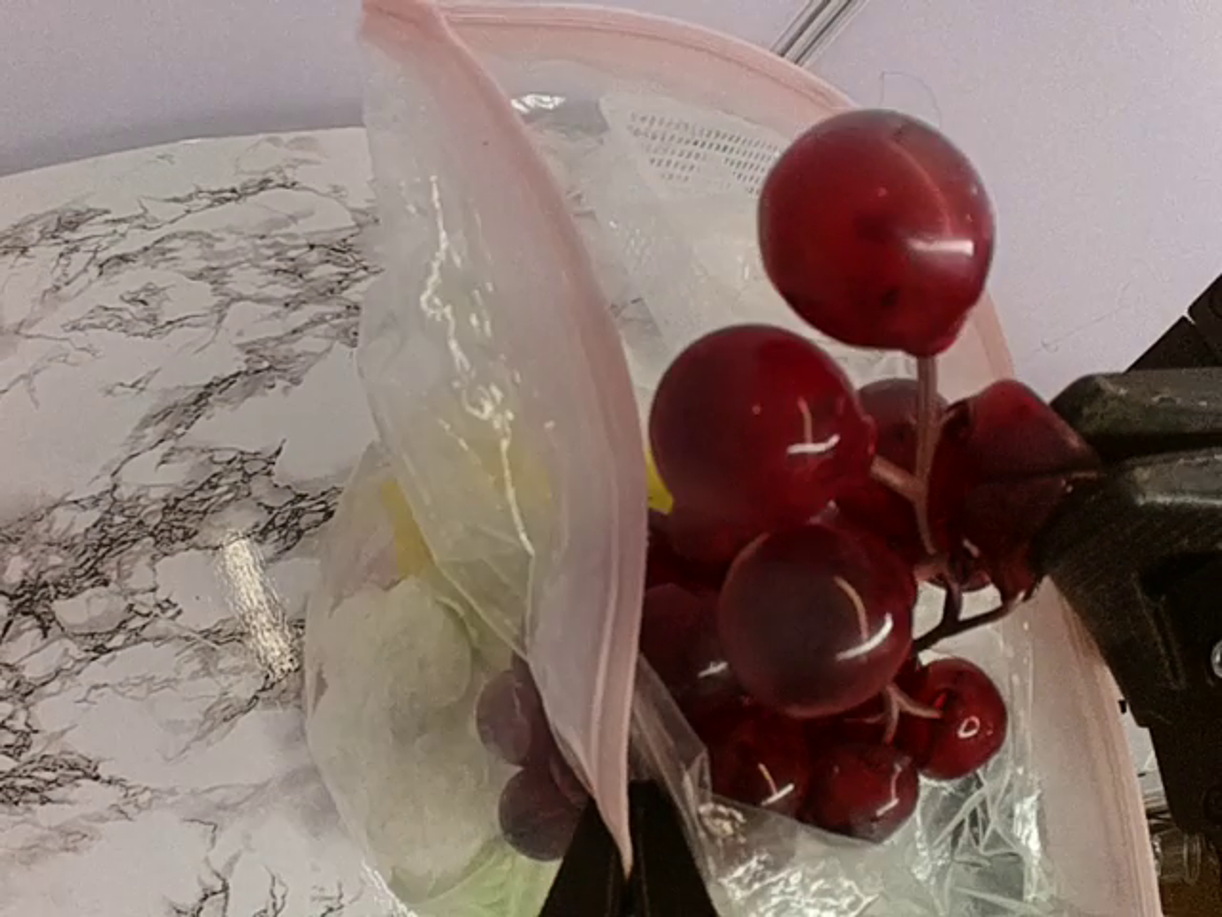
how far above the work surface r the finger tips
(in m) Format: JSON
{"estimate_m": 0.236}
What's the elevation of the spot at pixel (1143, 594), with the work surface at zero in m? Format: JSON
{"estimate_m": 0.308}
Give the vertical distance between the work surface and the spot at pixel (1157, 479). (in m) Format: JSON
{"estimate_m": 0.318}
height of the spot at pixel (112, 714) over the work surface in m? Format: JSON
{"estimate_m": 0.000}
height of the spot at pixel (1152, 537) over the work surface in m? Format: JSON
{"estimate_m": 0.314}
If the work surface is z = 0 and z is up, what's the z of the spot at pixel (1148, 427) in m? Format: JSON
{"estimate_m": 0.318}
